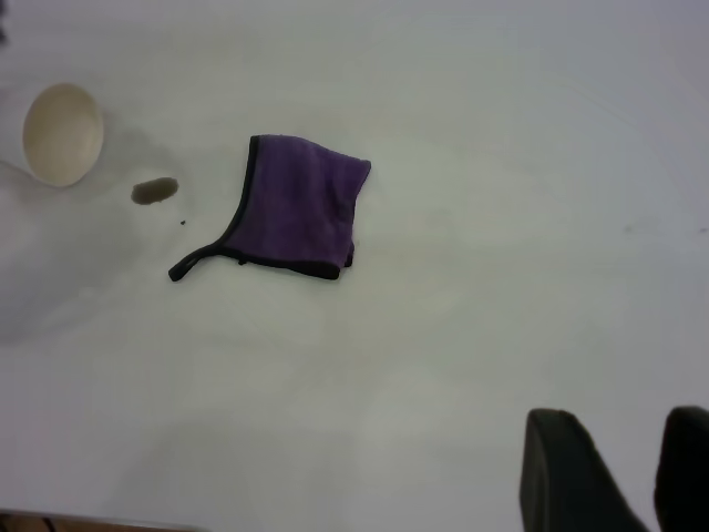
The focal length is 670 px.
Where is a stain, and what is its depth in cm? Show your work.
Position in the image: (149, 193)
Opposite edges: (131, 197), (178, 184)
Span in the image = √((178 - 131)² + (197 - 184)²) = 49 px
Real span ≈ 4.2 cm
Distance from the camera = focal length × real span / span in the image = 670 × 4.2 / 49 = 57.4 cm
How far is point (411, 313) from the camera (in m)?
0.522
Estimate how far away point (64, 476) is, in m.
0.471
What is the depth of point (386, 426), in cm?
47.8
